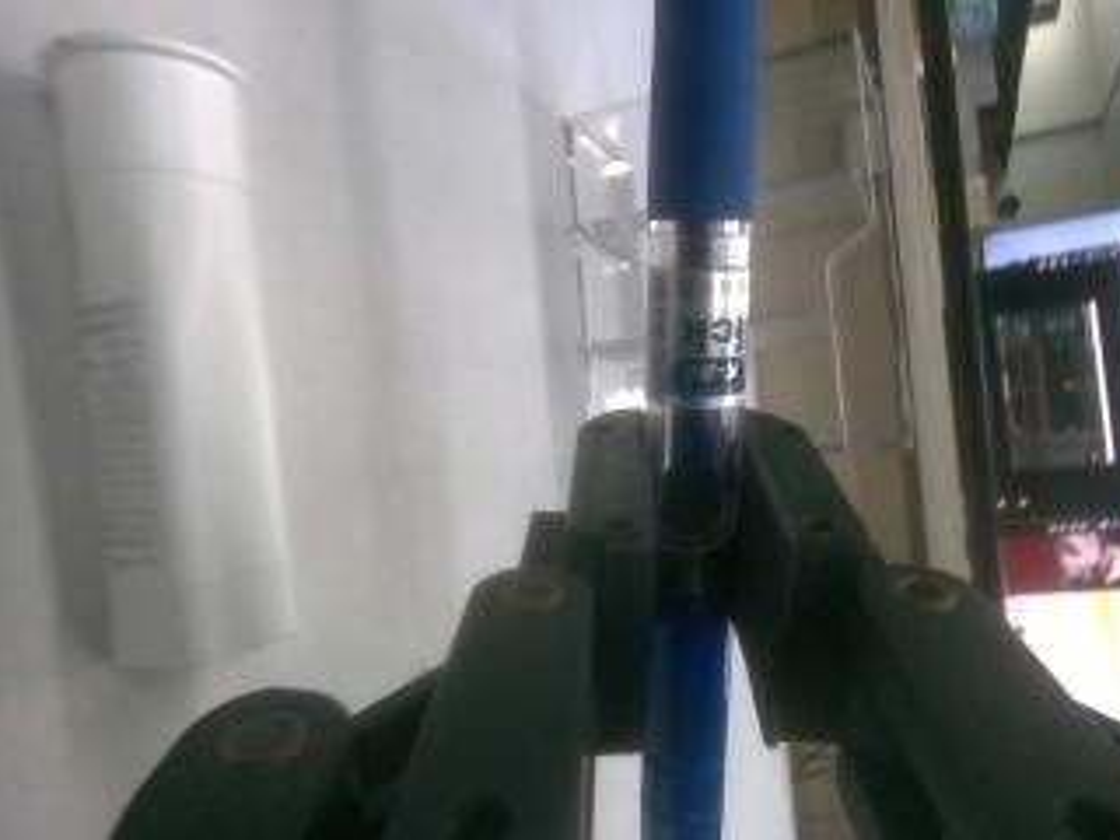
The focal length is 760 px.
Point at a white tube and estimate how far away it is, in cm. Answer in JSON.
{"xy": [148, 96], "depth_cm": 10.3}
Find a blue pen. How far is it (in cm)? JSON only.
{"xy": [705, 78], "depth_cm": 7.6}
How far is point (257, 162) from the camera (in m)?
0.15
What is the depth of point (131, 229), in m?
0.10
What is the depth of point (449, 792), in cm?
4.8
